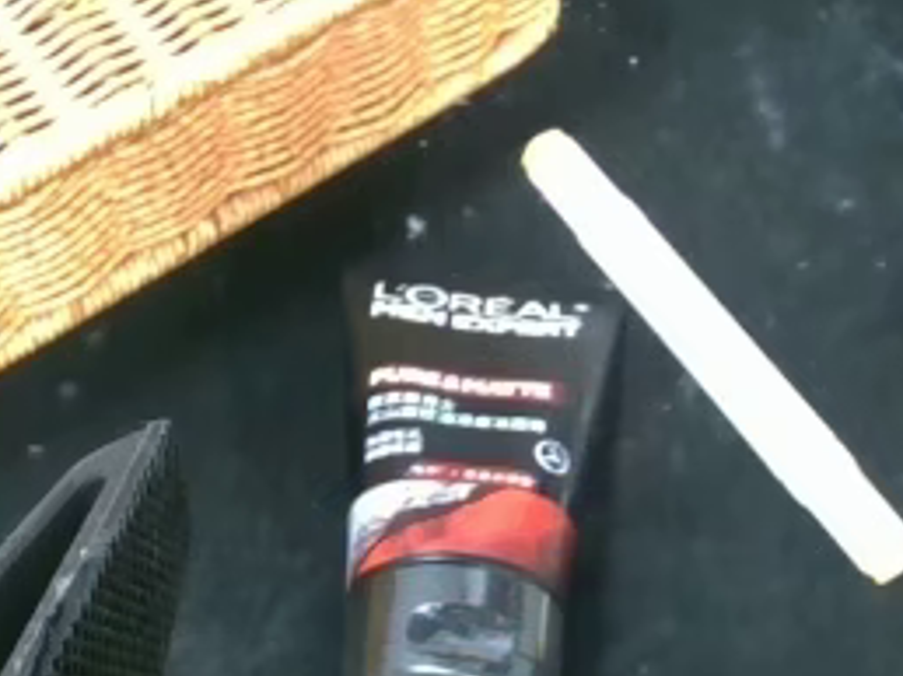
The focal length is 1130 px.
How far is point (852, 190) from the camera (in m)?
0.335
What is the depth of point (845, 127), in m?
0.342
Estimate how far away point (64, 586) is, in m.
0.093
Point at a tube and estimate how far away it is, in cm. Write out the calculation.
Location: (484, 366)
Opposite edges: (351, 513), (571, 527)
Size in pixels = √((571 - 351)² + (527 - 513)²) = 220 px
Actual size ≈ 5.0 cm
Distance = focal length × actual size / size in pixels = 1130 × 5.0 / 220 = 25.7 cm
